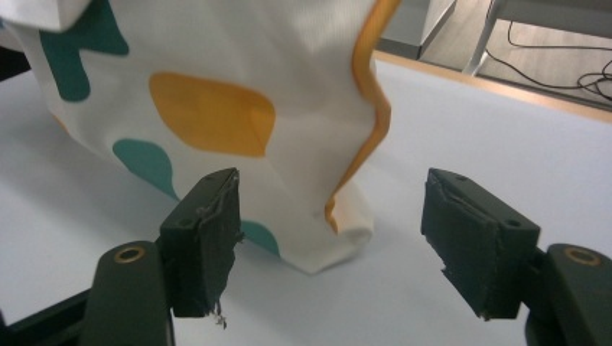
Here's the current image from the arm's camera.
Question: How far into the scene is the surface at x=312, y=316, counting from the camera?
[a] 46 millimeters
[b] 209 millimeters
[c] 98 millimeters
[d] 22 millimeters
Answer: b

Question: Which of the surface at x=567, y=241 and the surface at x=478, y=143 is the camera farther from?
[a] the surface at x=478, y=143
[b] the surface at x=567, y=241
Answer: a

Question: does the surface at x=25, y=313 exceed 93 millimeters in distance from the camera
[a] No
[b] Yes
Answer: b

